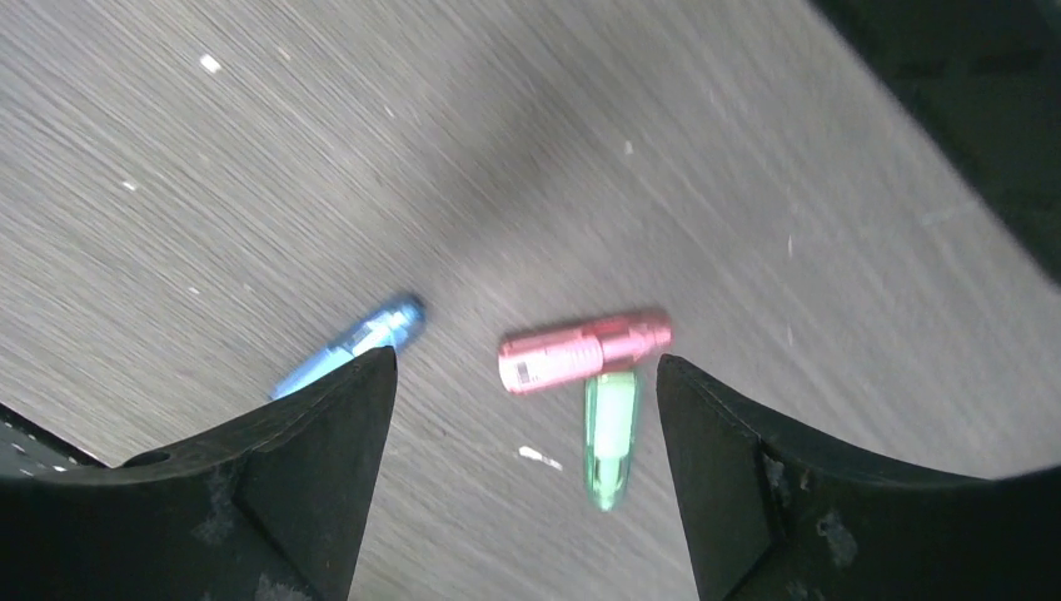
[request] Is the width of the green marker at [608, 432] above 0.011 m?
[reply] Yes.
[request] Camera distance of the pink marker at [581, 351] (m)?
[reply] Approximately 0.256 m.
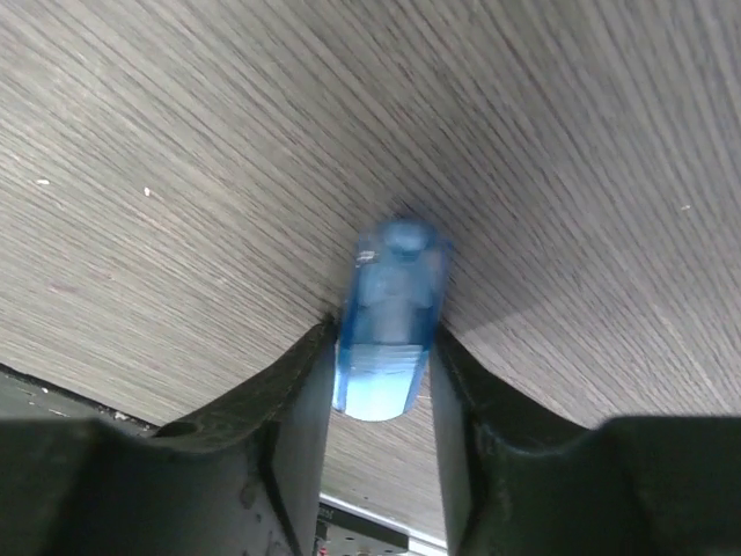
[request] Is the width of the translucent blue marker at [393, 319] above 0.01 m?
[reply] Yes.
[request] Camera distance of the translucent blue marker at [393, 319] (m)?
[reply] Approximately 0.127 m.
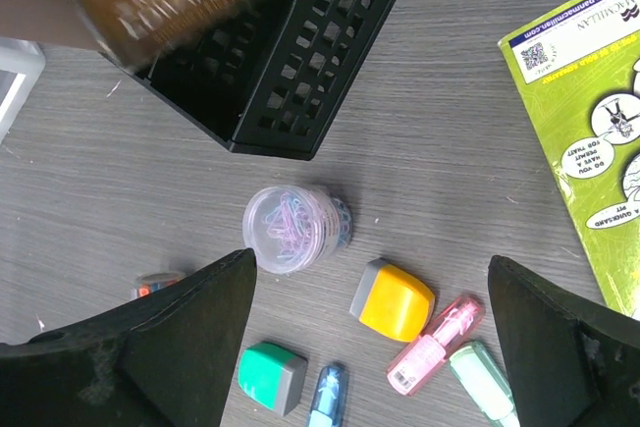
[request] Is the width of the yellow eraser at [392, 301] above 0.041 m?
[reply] Yes.
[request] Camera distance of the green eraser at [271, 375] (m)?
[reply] Approximately 0.332 m.
